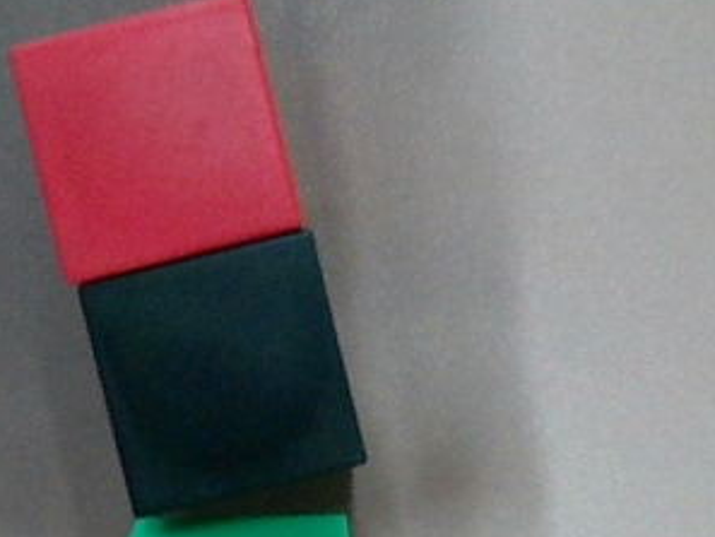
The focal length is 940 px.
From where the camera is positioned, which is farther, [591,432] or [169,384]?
[591,432]

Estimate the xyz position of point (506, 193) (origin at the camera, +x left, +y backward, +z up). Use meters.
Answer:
(-0.027, -0.173, 0.013)

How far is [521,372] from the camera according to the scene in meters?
0.173

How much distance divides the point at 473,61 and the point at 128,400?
8.8cm

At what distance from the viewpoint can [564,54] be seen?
17.4 cm

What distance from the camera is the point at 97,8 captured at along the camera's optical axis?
169 mm

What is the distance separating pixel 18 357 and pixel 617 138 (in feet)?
0.383

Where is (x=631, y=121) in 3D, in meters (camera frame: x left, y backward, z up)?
(-0.050, -0.175, 0.027)

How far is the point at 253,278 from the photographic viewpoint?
0.445 feet

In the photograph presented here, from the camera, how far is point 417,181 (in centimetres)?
17.2

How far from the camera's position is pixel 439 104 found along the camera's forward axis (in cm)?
17.3

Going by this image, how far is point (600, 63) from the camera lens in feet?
0.573

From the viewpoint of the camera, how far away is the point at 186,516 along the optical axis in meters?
0.155

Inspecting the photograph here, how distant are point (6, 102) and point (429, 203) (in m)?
0.079

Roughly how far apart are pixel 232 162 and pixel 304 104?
40mm

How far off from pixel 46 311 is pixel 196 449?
0.050 metres

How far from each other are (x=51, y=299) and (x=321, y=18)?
71 mm

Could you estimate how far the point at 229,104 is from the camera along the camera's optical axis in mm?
135

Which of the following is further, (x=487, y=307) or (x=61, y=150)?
(x=487, y=307)

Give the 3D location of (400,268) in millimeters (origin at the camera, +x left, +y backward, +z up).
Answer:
(-8, -172, 0)

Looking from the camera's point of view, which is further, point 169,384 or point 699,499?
point 699,499
